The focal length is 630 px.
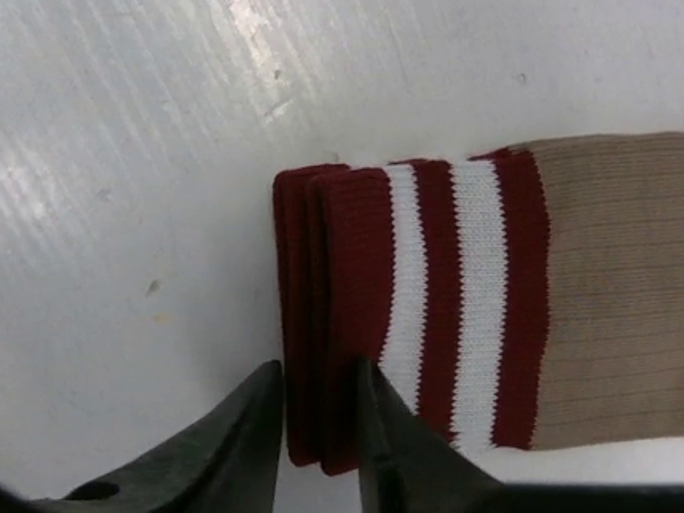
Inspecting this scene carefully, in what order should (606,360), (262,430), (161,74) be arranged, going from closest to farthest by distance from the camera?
1. (262,430)
2. (161,74)
3. (606,360)

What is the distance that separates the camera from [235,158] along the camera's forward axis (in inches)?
5.52

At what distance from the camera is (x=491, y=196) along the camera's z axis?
0.148 meters

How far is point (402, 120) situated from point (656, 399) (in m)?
0.103

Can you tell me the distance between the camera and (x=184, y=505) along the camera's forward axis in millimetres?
67

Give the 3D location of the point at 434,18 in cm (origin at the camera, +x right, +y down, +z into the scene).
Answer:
(2.1, -5.3, 14.4)

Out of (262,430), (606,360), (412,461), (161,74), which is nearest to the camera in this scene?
(412,461)

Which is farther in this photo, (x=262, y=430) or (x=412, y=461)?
(x=262, y=430)

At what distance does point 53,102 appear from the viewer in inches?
5.19

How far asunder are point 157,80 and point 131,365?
6.3cm

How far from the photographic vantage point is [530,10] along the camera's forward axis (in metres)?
0.147

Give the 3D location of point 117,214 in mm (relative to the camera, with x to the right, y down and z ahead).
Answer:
(-49, -9, 137)

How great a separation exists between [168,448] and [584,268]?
11.3 centimetres

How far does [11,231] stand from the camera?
0.134 m

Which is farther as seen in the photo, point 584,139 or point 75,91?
point 584,139

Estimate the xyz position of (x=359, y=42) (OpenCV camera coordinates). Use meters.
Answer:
(0.004, -0.047, 0.142)

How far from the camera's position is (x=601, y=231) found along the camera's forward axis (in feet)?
0.518

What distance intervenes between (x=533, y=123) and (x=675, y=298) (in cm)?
6.1

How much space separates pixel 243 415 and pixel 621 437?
0.375 ft

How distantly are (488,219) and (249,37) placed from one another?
0.220 ft

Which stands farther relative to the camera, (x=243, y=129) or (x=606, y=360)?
(x=606, y=360)

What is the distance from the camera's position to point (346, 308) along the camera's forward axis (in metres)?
0.139

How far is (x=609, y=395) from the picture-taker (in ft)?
0.541
